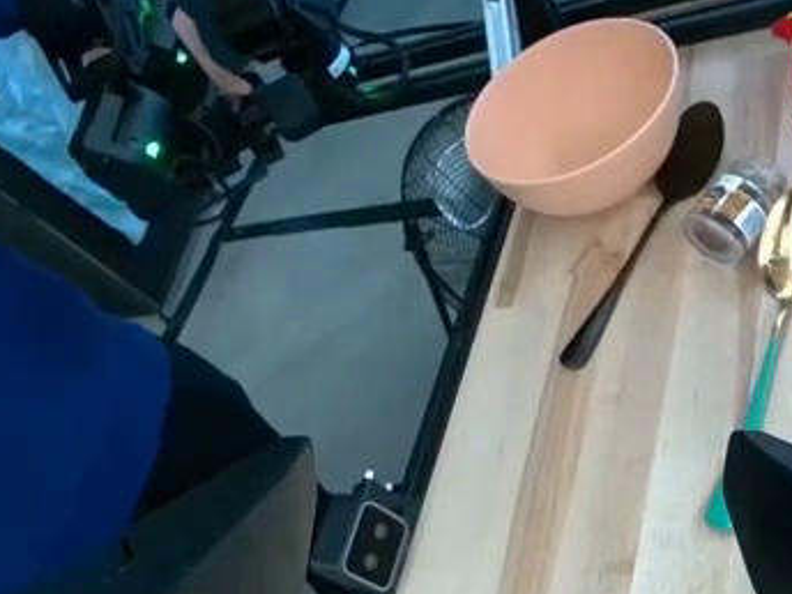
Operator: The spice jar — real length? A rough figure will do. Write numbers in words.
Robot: Six centimetres.
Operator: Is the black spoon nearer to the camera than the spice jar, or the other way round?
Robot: The spice jar.
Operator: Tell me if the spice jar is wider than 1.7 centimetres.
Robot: Yes.
